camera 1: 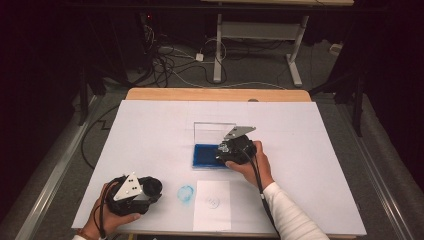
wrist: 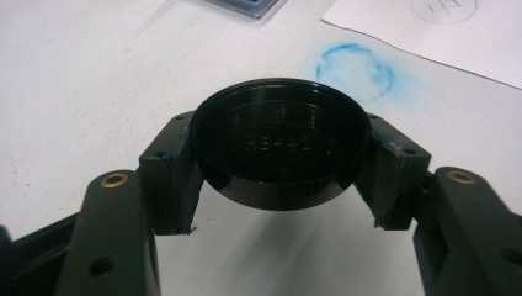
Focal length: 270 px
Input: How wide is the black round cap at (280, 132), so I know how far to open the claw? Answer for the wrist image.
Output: 5.8 centimeters
